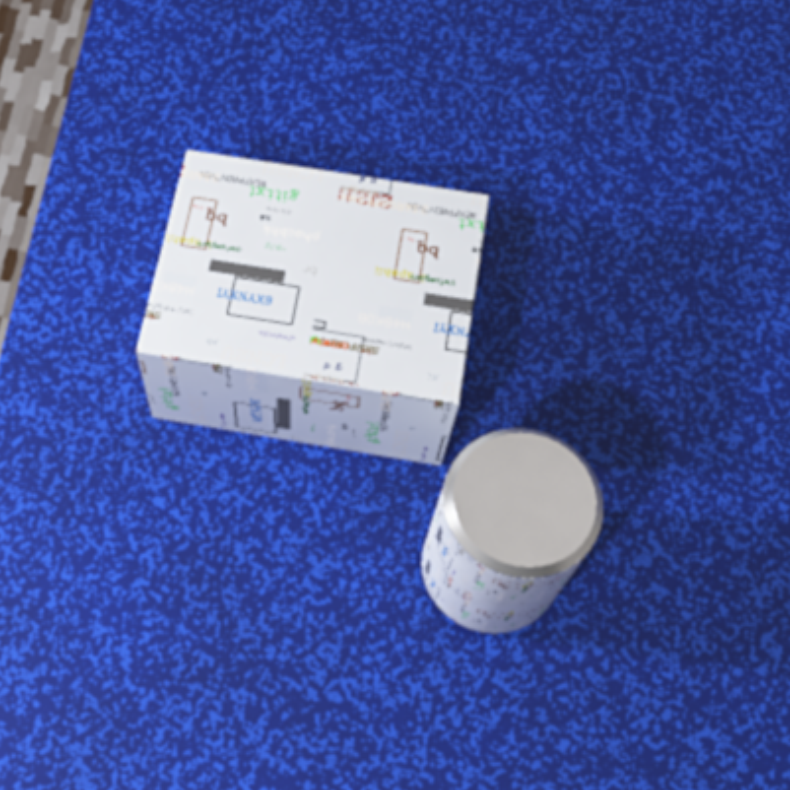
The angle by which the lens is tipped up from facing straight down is 25°.
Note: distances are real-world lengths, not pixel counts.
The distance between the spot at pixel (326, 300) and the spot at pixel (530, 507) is 155 mm.
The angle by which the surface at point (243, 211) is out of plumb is 90°.
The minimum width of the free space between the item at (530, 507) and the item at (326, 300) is 27 mm.
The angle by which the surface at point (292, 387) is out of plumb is 1°.
